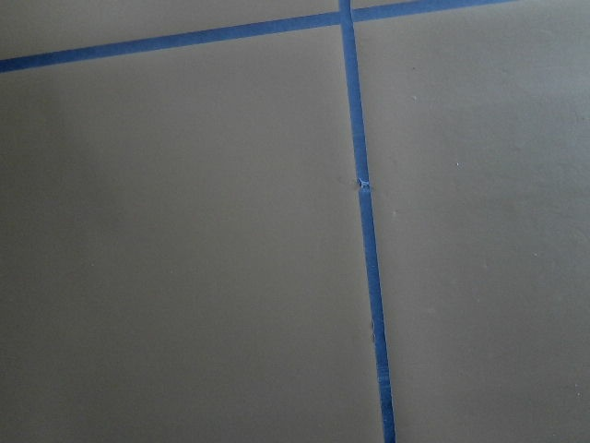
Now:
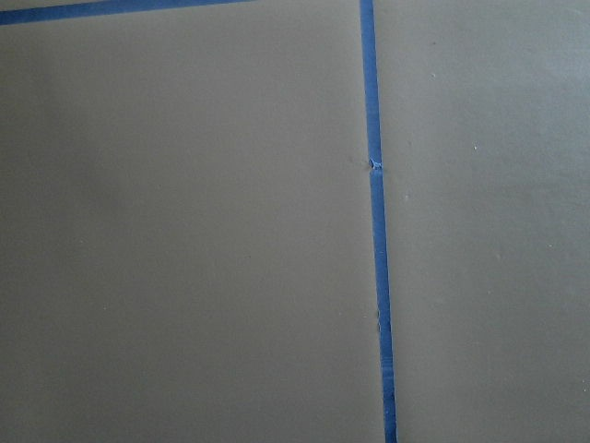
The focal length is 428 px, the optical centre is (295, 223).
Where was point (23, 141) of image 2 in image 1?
[37, 174]
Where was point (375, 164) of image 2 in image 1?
[363, 183]
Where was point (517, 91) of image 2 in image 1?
[495, 109]
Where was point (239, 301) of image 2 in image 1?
[240, 316]
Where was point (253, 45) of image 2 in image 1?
[245, 78]
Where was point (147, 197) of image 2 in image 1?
[152, 221]
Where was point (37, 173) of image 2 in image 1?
[50, 203]
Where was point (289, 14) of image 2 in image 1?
[277, 48]
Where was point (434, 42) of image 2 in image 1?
[413, 68]
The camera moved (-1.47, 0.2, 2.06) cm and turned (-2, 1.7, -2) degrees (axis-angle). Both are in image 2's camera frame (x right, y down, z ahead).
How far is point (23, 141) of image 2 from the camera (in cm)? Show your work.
Same point in image 1: (37, 174)
Lens distortion: small
Corrected for the turn = (37, 174) rotated by (2, -1.7, 2) degrees = (20, 148)
Disparity in y = 148 - 141 = 7 px, too small to triangulate
Estimated depth: about 32.6 cm
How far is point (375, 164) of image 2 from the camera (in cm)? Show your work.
Same point in image 1: (363, 183)
Lens distortion: small
Corrected for the turn = (363, 183) rotated by (2, -1.7, 2) degrees = (352, 170)
Disparity in x = 352 - 375 = -23 px
Pixels from centre = 352 - 295 = 57 px
Depth = (focal length * move right - pixels from centre * move ahead) / disparity = (428 * (-1.47) - 57 * 2.06) / (-23) = (-629.16 - 117.42) / (-23) = -746.58 / (-23) = 32.5 cm
